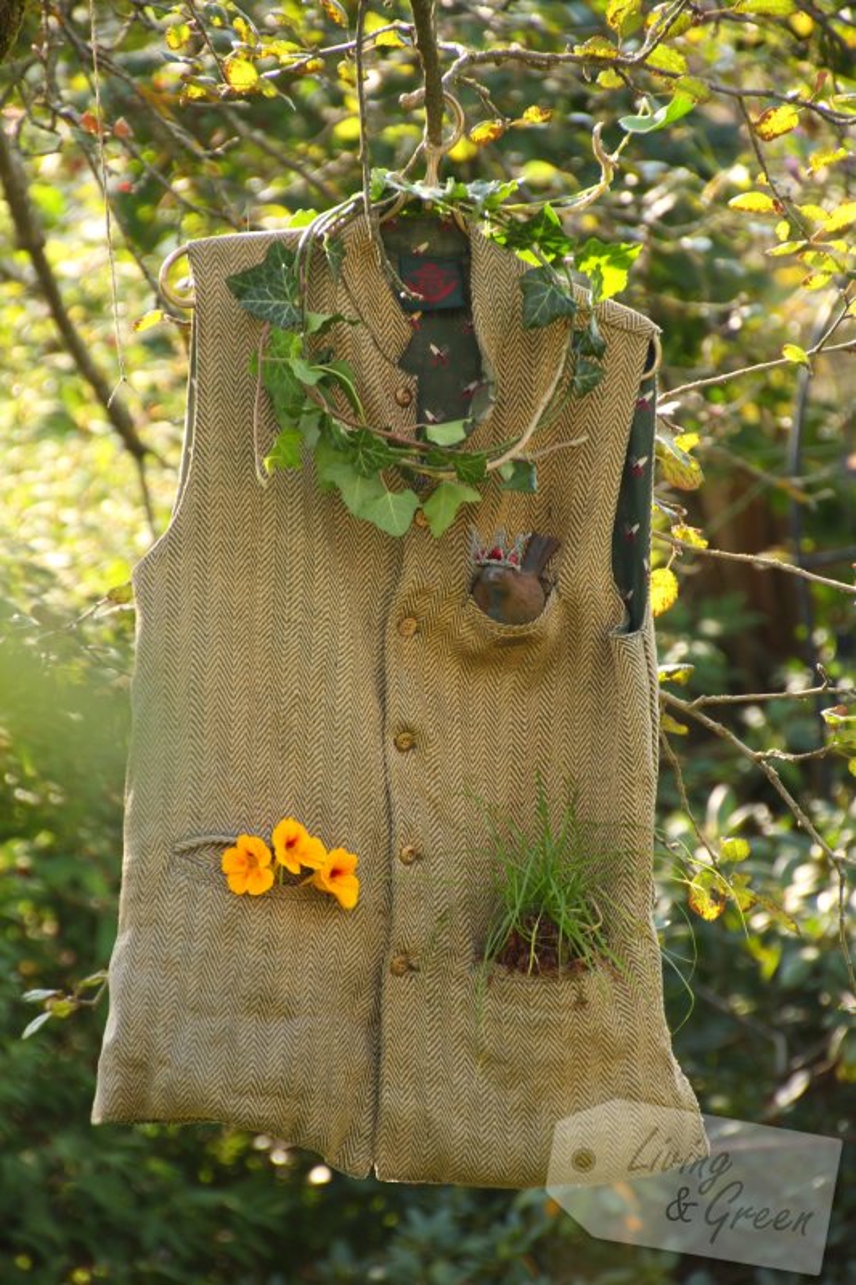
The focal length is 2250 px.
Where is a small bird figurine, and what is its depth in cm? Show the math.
Location: (516, 583)
Endpoints: (489, 614), (556, 540)
Size in the image = sqrt((556 - 489)^2 + (614 - 540)^2) = 100 px
Real size: about 6.9 cm
Distance = focal length * real size / size in the image = 2250 * 6.9 / 100 = 155.2 cm
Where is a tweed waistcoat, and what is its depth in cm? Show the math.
Location: (381, 765)
Endpoints: (365, 227), (381, 1174)
Size in the image = sqrt((381 - 365)^2 + (1174 - 227)^2) = 947 px
Real size: about 65.1 cm
Distance = focal length * real size / size in the image = 2250 * 65.1 / 947 = 154.7 cm
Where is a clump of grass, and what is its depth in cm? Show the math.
Location: (548, 893)
Endpoints: (538, 771), (553, 972)
Size in the image = sqrt((553 - 538)^2 + (972 - 771)^2) = 202 px
Real size: about 13.7 cm
Distance = focal length * real size / size in the image = 2250 * 13.7 / 202 = 152.6 cm
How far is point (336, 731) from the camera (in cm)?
154.8
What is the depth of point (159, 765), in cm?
153.7
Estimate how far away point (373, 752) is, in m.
1.555
